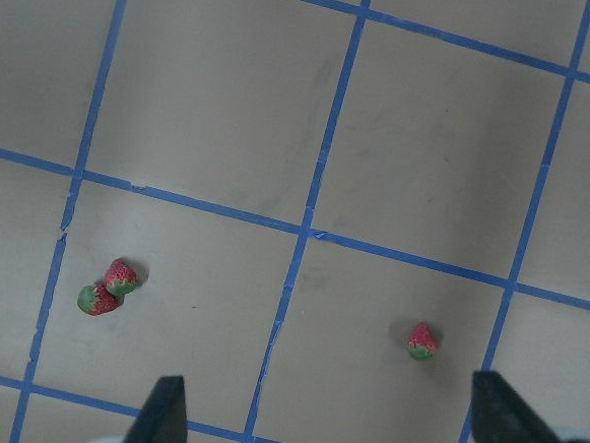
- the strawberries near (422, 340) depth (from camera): 19.6 inches.
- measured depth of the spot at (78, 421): 20.1 inches.
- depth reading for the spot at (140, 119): 19.2 inches.
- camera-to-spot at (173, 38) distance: 19.0 inches.
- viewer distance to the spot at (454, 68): 19.7 inches.
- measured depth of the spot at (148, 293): 19.8 inches.
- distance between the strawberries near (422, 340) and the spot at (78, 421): 15.0 inches.
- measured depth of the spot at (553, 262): 20.7 inches.
